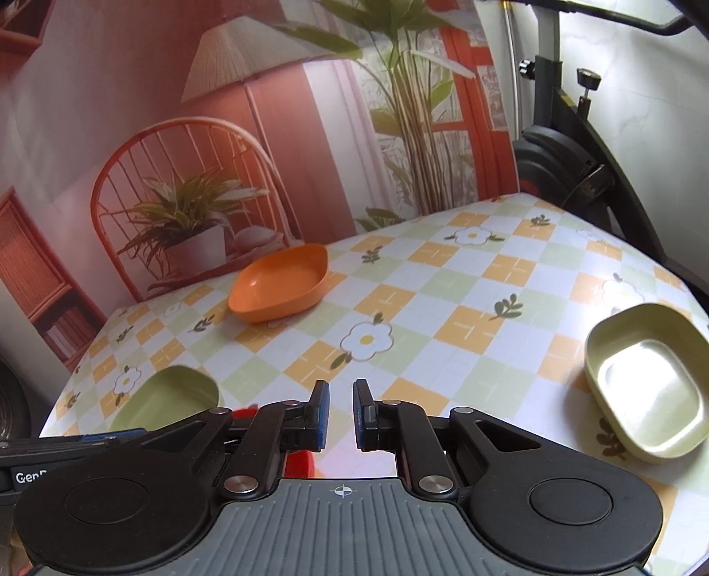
Question: What's the distance from my viewpoint to point x=221, y=315 in inches? Format: JSON
Answer: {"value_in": 18.9}

Question: What distance is point x=154, y=238 from the camera at in inches? Format: JSON
Answer: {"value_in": 24.1}

Question: Say the depth of point x=239, y=279. I need it in inches. Format: JSON
Answer: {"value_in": 19.0}

Question: Of point x=333, y=107 and point x=190, y=272, which has the smaller depth? Format: JSON
Answer: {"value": "point x=333, y=107"}

Question: Given point x=275, y=279 and point x=319, y=195, return the one closer to the camera. Format: JSON
Answer: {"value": "point x=275, y=279"}

Question: I need the actual distance from point x=319, y=195 to point x=190, y=272, not the on-screen one. I need it in inches. Format: JSON
Answer: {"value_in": 12.9}

